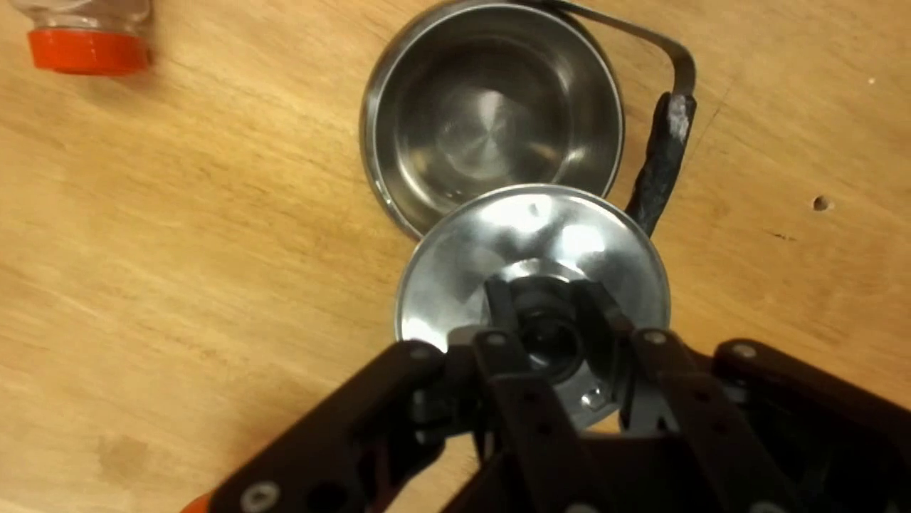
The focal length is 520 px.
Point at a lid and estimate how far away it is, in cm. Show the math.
Pixel: (455, 271)
Endpoints: (402, 275), (655, 250)
Span in pixels = √((655 − 402)² + (275 − 250)²) = 254 px
Real span ≈ 8.8 cm
Distance from the camera = focal length × real span / span in pixels = 520 × 8.8 / 254 = 18.0 cm
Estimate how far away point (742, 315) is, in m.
0.30
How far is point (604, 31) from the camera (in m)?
0.26
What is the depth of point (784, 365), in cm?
11.4
